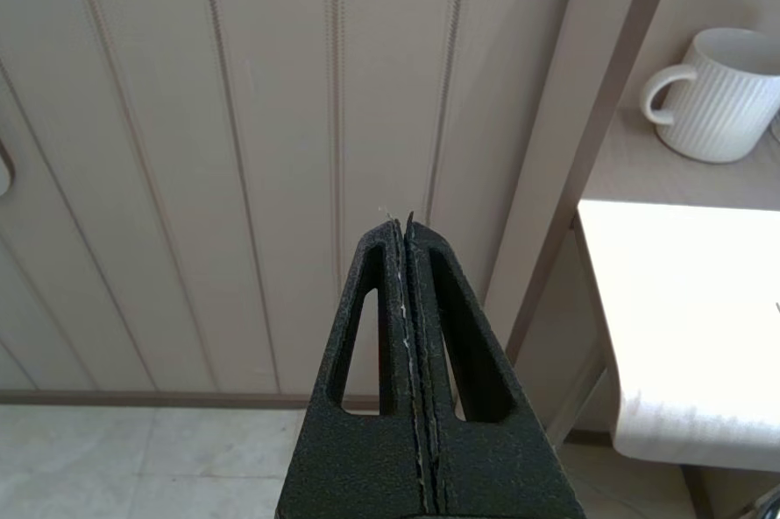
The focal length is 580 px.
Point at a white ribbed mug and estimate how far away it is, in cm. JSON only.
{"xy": [733, 77], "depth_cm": 47.8}
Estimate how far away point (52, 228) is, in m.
0.797
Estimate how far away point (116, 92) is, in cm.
63.8
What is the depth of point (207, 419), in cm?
110.2
